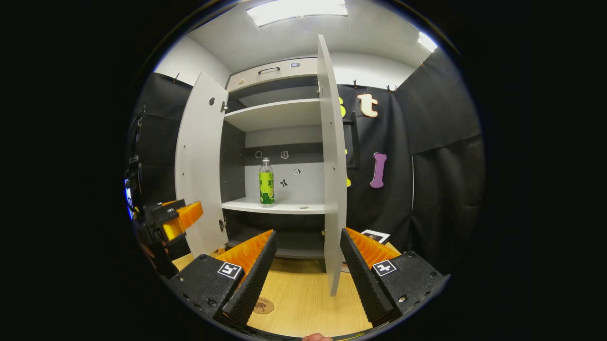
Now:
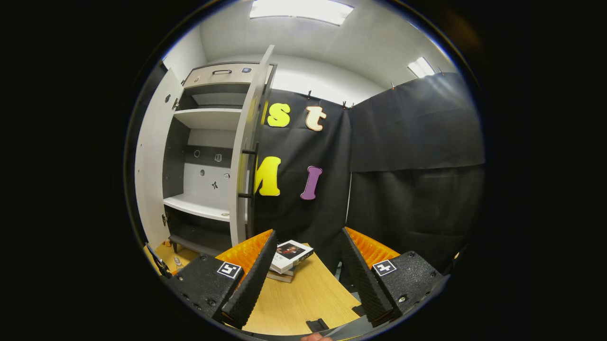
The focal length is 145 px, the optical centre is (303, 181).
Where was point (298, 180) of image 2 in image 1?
[367, 168]
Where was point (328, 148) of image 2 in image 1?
[388, 132]
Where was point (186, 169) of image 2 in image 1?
[247, 171]
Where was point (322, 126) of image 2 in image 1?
[377, 111]
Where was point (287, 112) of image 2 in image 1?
[341, 104]
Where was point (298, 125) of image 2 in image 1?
[355, 114]
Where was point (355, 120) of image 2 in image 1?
[402, 101]
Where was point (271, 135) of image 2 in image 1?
hidden
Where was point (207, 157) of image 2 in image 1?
[271, 157]
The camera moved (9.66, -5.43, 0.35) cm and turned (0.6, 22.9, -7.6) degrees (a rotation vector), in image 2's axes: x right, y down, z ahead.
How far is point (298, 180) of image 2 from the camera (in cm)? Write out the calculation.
Match in image 1: (367, 168)
Lens distortion: small
Corrected for the turn = (367, 168) rotated by (-0.6, -22.9, 7.6) degrees = (306, 175)
Parallax in x = 306 - 298 = 8 px, too small to triangulate
Estimated depth ≈ 105.9 cm
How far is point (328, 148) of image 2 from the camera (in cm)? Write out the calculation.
Match in image 1: (388, 132)
Lens distortion: too large to triangulate
Estimated depth ≈ 112.0 cm
